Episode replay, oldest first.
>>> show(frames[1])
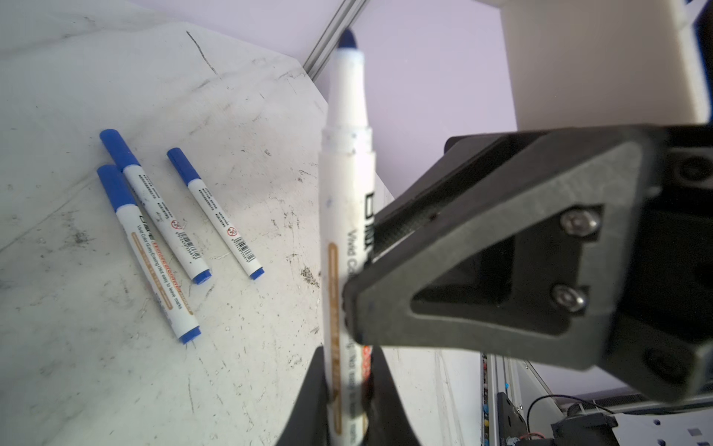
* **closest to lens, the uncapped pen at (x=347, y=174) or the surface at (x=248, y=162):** The uncapped pen at (x=347, y=174)
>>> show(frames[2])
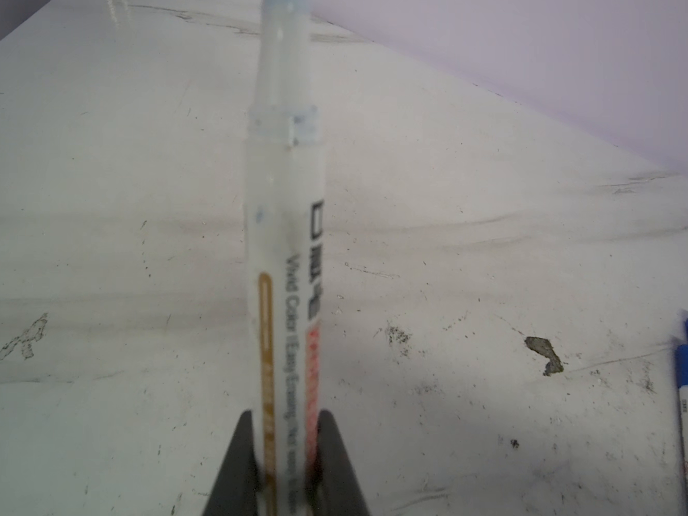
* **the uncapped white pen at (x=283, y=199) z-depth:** 0.05 m
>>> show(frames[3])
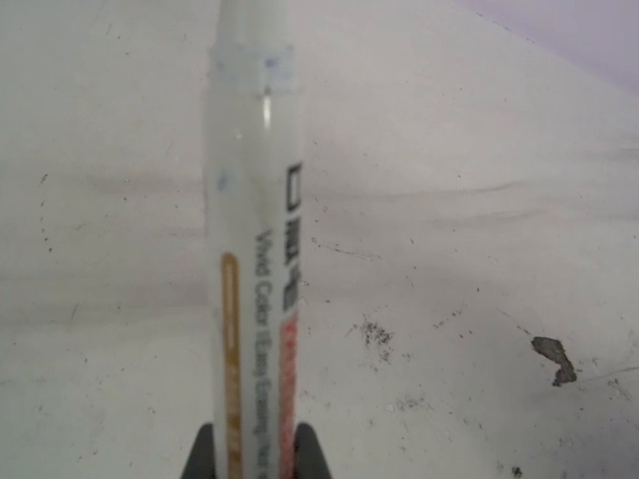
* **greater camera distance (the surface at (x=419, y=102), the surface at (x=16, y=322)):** The surface at (x=419, y=102)
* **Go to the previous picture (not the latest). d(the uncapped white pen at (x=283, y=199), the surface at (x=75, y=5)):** 0.42 m
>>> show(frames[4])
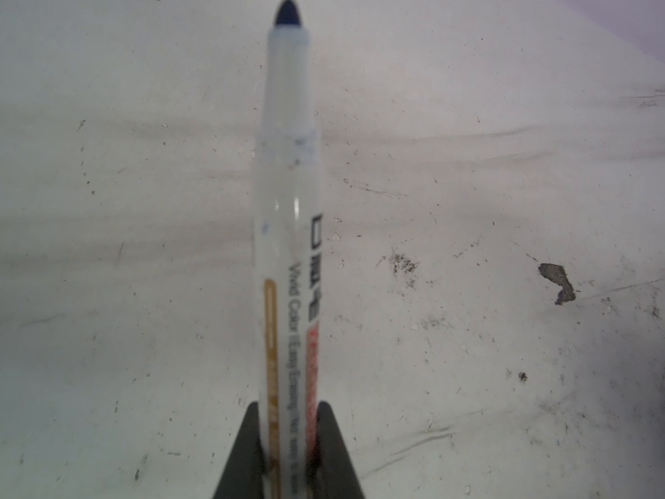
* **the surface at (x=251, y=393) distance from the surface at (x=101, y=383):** 0.07 m
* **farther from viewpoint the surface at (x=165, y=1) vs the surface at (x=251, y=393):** The surface at (x=165, y=1)
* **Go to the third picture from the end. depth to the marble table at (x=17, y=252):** 0.20 m
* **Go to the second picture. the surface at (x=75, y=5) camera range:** 0.30 m
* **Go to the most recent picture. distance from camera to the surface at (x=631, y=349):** 0.25 m
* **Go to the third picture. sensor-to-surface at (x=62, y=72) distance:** 0.24 m
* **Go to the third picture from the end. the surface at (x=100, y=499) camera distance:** 0.18 m
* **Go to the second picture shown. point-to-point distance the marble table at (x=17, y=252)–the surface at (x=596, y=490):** 0.42 m
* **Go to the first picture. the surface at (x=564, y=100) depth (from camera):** 0.09 m
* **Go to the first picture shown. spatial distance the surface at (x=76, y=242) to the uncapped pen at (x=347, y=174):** 0.21 m
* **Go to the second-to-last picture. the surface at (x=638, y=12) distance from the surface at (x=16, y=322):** 0.50 m
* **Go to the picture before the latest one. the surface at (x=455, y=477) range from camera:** 0.25 m
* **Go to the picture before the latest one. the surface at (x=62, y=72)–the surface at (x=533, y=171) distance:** 0.34 m
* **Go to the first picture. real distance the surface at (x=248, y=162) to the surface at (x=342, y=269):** 0.29 m
